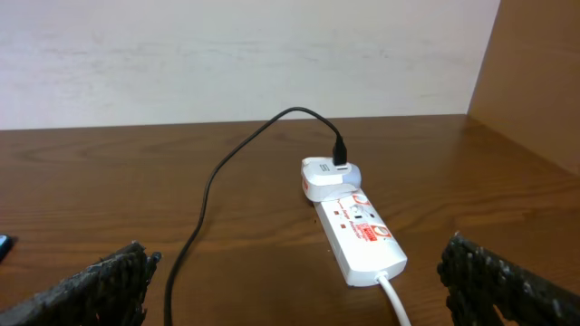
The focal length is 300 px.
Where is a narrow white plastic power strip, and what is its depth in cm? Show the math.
Position in the image: (372, 257)
Edge pixels: (341, 272), (400, 248)
Size in the image = sqrt((400 - 341)**2 + (272 - 248)**2) = 64 px
Real size ~ 6.7 cm
Depth = focal length * real size / size in the image = 300 * 6.7 / 64 = 31.4 cm
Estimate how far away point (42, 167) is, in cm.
45.0
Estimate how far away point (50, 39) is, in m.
0.489
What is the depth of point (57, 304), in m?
0.063
